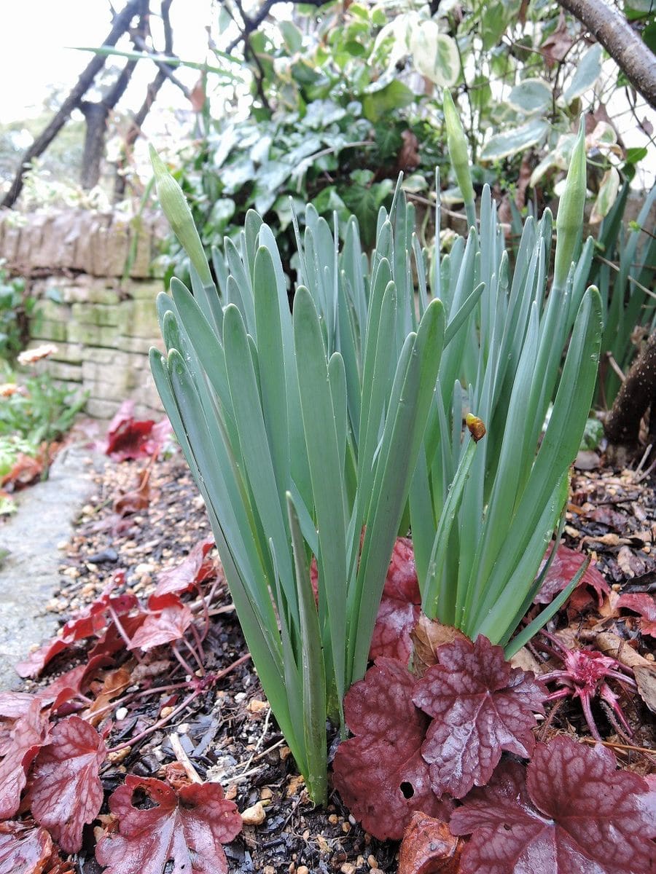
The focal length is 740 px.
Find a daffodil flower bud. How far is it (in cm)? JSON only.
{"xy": [569, 211], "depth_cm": 35.6}
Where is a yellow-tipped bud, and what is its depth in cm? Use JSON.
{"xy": [180, 218], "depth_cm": 34.9}
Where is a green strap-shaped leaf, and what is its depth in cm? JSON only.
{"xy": [324, 472], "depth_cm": 31.9}
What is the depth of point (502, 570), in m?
0.385
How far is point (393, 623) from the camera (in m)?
0.455
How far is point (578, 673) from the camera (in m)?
0.426
